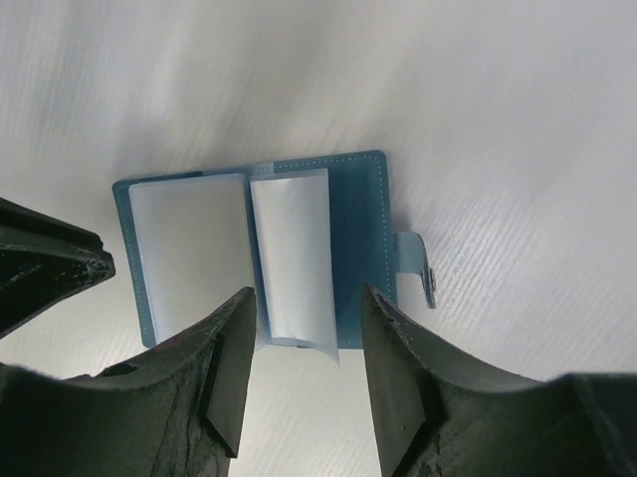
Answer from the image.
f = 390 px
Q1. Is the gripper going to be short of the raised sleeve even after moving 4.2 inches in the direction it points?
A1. nope

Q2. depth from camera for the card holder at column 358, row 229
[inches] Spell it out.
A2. eight inches

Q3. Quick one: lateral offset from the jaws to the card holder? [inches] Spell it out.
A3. right by one inch

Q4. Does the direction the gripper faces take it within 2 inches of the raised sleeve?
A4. yep

